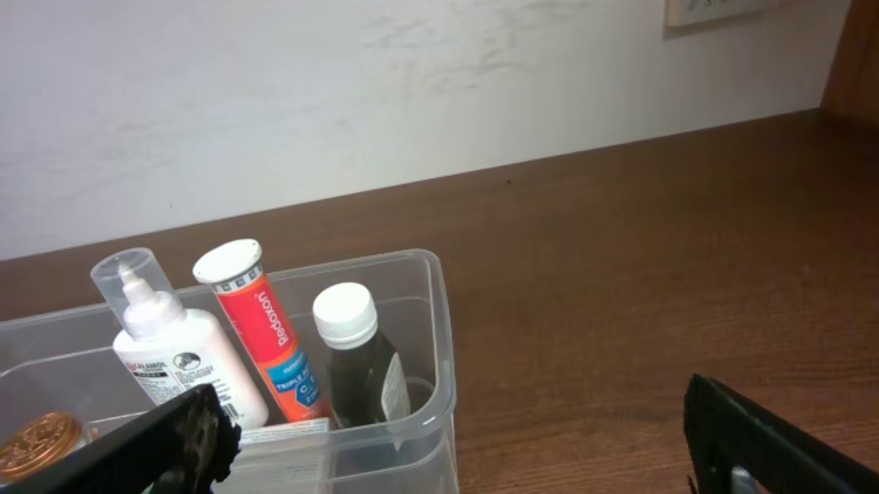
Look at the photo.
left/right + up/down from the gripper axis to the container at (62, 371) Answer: 26.5 cm left, then 13.9 cm down
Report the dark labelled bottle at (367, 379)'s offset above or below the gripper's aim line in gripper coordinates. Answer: 8.6 cm down
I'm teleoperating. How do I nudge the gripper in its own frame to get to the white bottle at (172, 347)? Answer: 14.8 cm left, then 8.4 cm down, then 12.8 cm forward
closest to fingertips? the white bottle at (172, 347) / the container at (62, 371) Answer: The white bottle
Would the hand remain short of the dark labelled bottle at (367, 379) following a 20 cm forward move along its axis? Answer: Nope
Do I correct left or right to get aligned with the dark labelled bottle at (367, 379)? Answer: Left
